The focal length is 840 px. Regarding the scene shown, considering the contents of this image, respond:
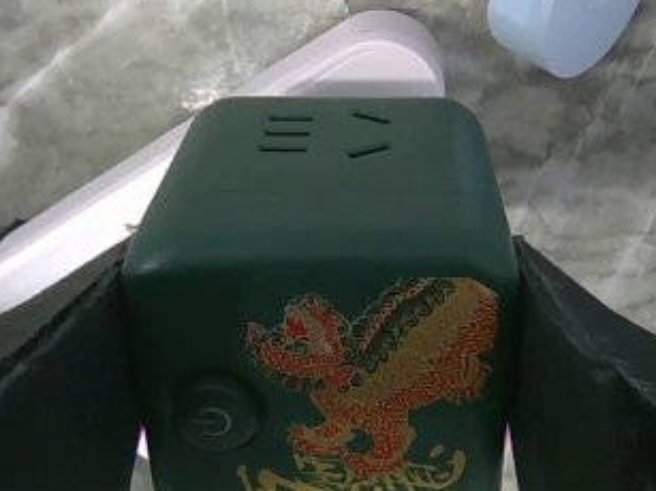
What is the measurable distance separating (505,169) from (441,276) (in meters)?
0.103

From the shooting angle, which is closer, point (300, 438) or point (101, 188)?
point (300, 438)

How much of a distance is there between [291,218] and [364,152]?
0.022 m

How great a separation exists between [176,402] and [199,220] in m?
0.028

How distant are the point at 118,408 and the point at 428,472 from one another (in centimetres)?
4.8

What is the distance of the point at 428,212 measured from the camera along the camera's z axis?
12.1 centimetres

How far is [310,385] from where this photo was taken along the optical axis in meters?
0.124

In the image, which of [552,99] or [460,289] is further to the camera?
[552,99]

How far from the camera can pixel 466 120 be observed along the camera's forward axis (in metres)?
0.144

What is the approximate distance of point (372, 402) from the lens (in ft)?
0.412

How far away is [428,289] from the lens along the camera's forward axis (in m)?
0.115

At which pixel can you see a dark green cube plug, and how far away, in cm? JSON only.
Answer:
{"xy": [323, 308], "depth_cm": 11.7}

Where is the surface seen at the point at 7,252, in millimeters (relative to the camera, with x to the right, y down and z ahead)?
(-81, 1, 215)

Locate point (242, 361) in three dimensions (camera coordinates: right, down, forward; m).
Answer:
(-0.012, 0.016, 0.123)

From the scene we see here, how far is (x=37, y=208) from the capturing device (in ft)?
0.869

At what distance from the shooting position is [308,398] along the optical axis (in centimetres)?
12.6

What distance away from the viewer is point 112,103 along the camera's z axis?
0.787 ft

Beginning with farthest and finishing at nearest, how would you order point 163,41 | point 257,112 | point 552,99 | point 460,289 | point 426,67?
1. point 163,41
2. point 552,99
3. point 426,67
4. point 257,112
5. point 460,289
